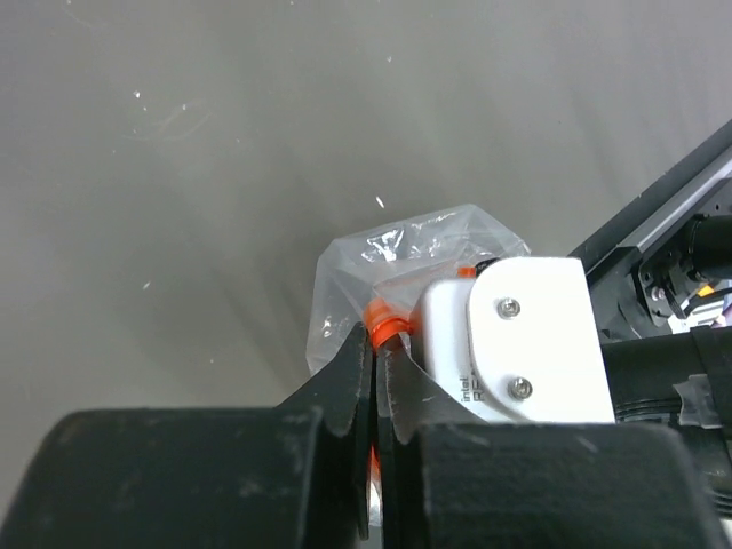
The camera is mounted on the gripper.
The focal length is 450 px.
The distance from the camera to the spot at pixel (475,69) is 0.314 metres.
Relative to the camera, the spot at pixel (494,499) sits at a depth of 0.031 metres.
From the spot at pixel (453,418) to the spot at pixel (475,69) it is 0.297 metres.
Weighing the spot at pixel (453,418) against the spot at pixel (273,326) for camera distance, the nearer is the spot at pixel (453,418).
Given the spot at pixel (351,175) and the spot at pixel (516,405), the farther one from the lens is the spot at pixel (351,175).
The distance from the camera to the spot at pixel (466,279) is 0.115 metres.
